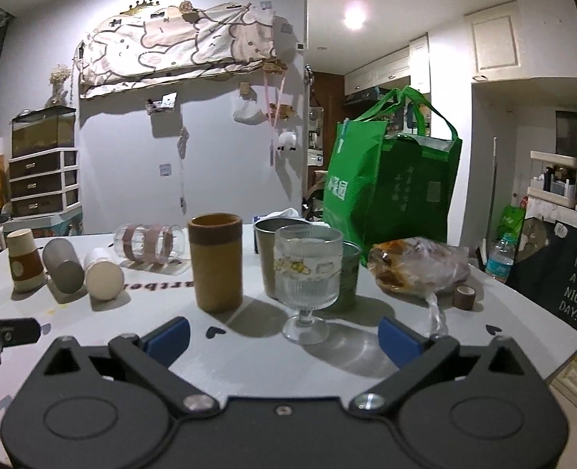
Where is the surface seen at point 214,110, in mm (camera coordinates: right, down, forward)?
(-347, -586, 1245)

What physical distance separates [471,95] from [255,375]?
6.355 feet

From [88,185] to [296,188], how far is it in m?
1.067

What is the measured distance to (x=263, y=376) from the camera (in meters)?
0.265

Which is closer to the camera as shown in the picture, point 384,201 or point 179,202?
point 384,201

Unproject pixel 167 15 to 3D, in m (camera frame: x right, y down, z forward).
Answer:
(-0.585, -1.078, 1.025)

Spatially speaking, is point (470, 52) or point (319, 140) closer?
point (470, 52)

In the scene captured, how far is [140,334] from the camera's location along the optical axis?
1.030 ft

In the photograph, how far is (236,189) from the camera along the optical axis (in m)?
1.378

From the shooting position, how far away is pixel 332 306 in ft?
1.241

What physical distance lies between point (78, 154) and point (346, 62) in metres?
2.817

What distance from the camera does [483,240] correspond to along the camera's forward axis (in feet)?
5.316

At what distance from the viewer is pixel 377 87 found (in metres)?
2.709

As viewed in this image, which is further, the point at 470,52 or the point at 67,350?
the point at 470,52

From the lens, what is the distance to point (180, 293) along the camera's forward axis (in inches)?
16.70

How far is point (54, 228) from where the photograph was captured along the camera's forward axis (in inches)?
36.98

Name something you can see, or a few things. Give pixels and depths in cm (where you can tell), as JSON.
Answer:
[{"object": "brown cylinder cup", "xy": [215, 263], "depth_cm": 35.7}, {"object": "plastic food bag", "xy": [417, 267], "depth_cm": 40.8}, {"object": "green tin", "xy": [349, 277], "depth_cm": 37.0}, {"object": "steel cup", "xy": [269, 249]}, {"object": "ribbed stemmed glass cup", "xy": [306, 277]}, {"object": "green bag", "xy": [390, 187], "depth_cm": 49.2}]

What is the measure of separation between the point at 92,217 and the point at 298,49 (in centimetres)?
132.8
